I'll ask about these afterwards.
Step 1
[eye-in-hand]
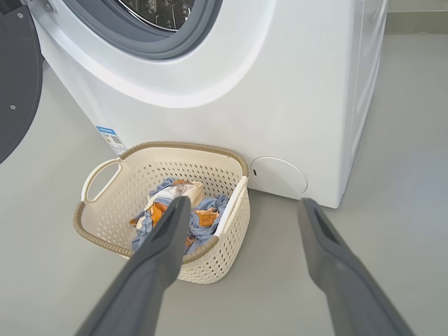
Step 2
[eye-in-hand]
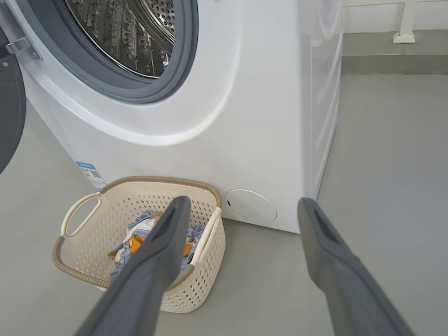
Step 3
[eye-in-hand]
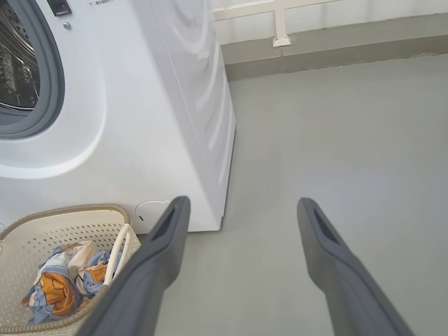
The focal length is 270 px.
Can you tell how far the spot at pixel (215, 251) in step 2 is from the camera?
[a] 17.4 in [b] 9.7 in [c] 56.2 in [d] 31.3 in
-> a
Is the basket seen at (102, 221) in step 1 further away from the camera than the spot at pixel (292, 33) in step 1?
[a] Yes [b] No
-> a
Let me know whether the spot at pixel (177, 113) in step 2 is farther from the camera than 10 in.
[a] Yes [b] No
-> a
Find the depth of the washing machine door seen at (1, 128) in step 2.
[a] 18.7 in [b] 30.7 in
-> a
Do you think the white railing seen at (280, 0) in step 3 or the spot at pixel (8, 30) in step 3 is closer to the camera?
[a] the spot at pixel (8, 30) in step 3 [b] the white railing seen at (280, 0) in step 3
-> a
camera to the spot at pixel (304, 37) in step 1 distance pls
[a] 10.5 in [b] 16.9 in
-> a
